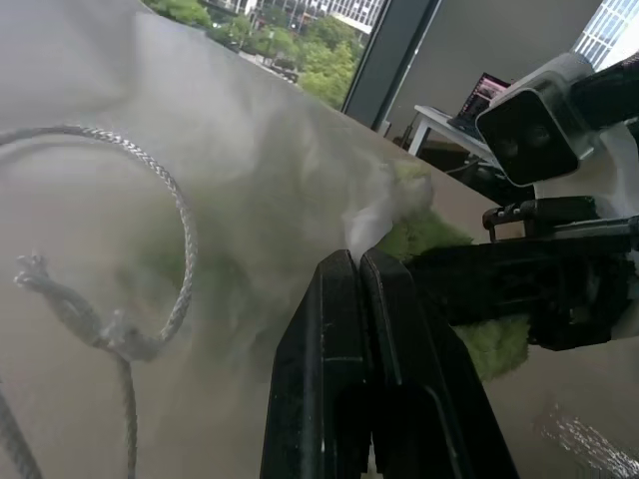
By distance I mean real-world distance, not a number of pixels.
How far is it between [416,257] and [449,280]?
13mm

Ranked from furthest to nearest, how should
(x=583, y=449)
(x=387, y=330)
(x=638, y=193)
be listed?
1. (x=583, y=449)
2. (x=638, y=193)
3. (x=387, y=330)

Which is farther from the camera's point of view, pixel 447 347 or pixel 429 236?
pixel 429 236

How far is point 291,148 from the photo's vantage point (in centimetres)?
10.4

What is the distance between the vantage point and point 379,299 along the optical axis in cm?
6.9

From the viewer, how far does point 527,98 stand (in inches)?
5.50

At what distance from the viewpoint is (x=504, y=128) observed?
14.8 cm

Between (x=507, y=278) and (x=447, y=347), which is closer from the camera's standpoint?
(x=447, y=347)

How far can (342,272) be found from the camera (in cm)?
7.8

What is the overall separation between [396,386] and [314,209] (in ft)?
0.217

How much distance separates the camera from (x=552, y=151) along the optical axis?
141 mm

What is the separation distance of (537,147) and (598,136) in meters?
0.020

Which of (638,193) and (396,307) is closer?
(396,307)

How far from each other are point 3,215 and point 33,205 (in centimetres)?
1.4

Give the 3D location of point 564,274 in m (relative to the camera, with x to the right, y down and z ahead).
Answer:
(0.084, 0.011, 0.133)

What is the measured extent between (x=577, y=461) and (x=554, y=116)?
19.5 centimetres

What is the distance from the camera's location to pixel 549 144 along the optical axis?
14.1 centimetres

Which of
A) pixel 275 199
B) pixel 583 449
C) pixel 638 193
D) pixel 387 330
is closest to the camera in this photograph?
pixel 387 330

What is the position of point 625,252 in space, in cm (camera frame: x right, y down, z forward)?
(10.4, 0.4, 13.2)

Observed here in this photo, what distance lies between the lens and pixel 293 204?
0.341 ft

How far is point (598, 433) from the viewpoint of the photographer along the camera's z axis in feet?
0.785

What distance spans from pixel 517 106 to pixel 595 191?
0.139 ft

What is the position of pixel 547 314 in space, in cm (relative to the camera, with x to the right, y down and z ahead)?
(8.0, 2.6, 13.8)
